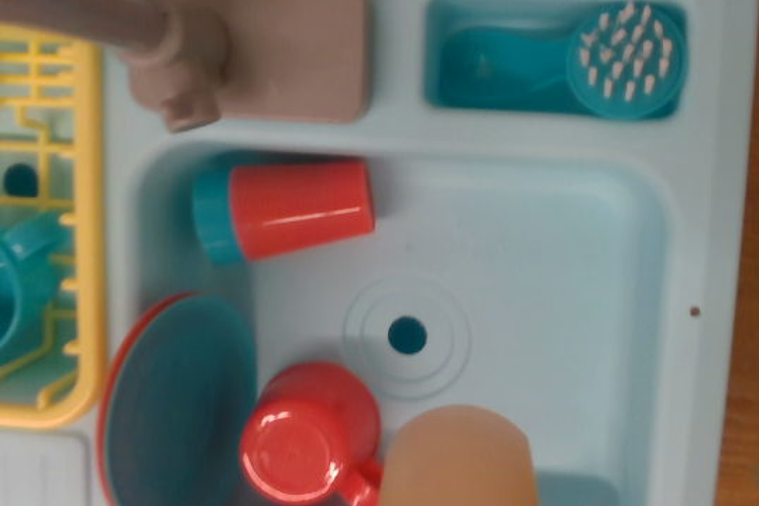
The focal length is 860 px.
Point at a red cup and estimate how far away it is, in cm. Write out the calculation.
Position in the image: (312, 430)
Opposite edges: (305, 504), (322, 363)
Span in pixels = sqrt((322 - 305)**2 + (504 - 363)**2) = 142 px
Physical span ~ 6.1 cm
Depth = focal length * physical span / span in pixels = 860 * 6.1 / 142 = 36.9 cm
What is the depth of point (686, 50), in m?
0.299
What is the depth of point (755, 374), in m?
0.421
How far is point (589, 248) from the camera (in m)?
0.378
